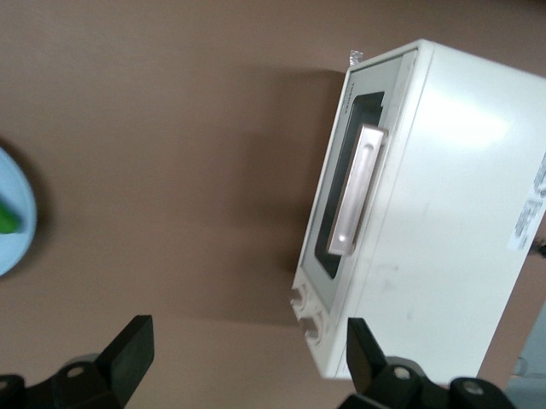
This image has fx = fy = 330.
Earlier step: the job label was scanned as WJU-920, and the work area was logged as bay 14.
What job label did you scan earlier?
The job label scanned earlier was WJU-920.
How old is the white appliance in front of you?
I can't tell its age from the photo.
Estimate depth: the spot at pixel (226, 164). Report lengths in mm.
483
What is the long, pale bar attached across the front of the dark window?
A door handle.
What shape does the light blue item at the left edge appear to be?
It appears to be round, though part of it is cut off.
